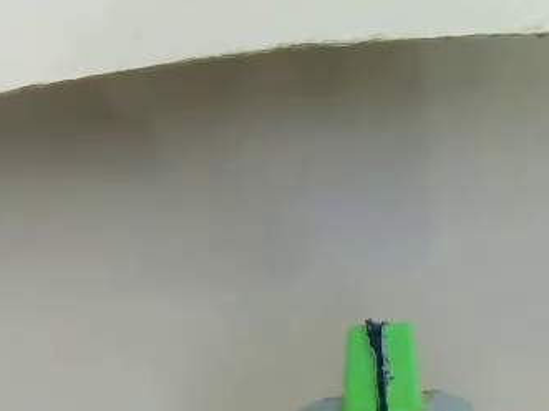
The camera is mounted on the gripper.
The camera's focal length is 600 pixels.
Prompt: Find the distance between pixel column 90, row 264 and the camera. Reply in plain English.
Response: Pixel column 90, row 264 sits 26.2 centimetres from the camera.

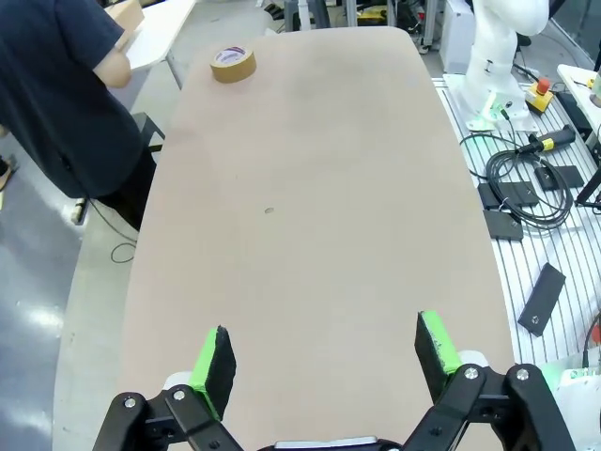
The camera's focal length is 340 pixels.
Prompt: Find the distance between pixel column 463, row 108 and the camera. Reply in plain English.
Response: Pixel column 463, row 108 sits 80.6 centimetres from the camera.

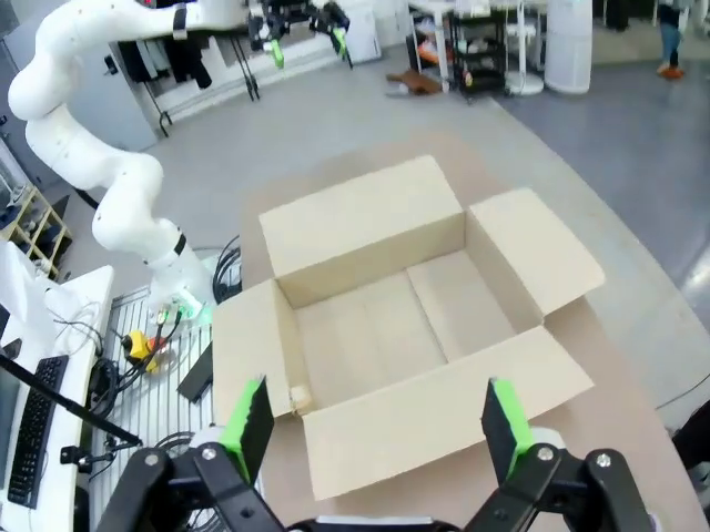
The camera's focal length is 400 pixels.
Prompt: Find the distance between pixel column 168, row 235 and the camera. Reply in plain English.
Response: Pixel column 168, row 235 sits 81.8 centimetres from the camera.

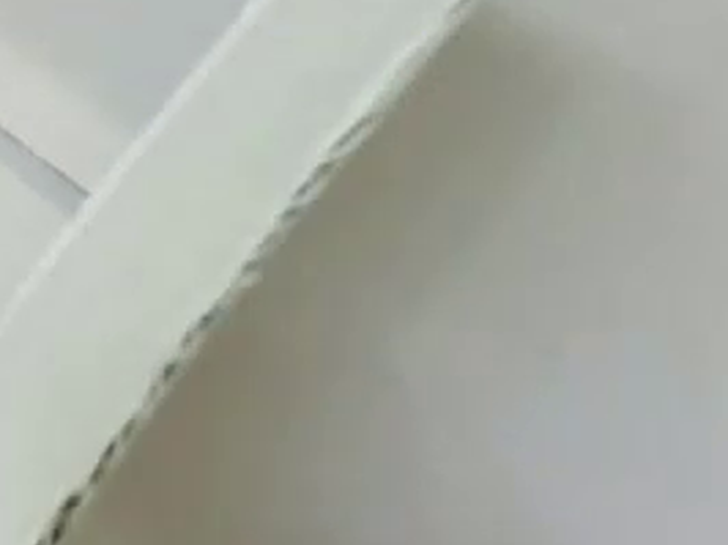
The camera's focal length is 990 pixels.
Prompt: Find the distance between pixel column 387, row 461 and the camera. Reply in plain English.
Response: Pixel column 387, row 461 sits 29.9 centimetres from the camera.

